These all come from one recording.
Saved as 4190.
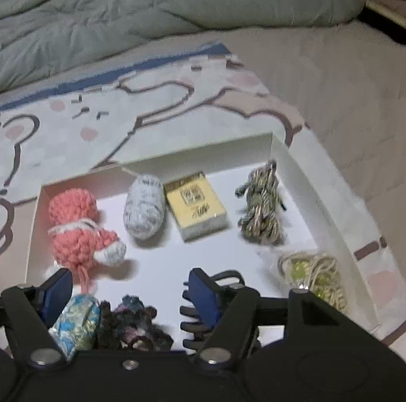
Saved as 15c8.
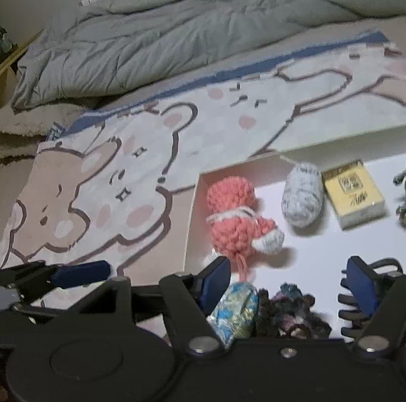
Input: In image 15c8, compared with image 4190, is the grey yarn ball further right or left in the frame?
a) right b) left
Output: a
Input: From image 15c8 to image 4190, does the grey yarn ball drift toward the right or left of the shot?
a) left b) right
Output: a
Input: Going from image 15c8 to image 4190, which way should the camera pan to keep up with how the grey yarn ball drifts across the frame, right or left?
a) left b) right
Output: a
